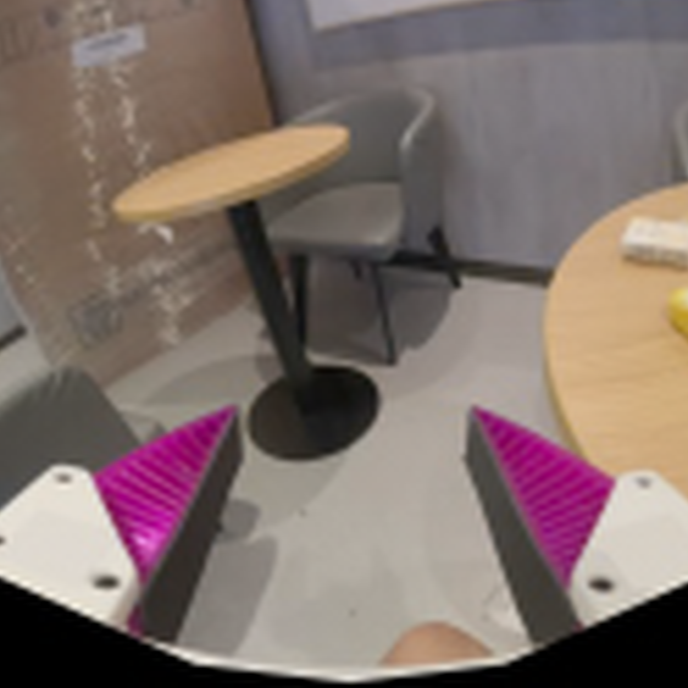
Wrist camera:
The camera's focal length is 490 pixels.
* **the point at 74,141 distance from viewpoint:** 1.37 m
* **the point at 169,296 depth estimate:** 1.89 m
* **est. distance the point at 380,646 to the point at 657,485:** 1.00 m
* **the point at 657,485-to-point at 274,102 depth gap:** 1.85 m
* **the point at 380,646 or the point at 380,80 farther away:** the point at 380,80
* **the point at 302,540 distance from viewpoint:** 1.15 m
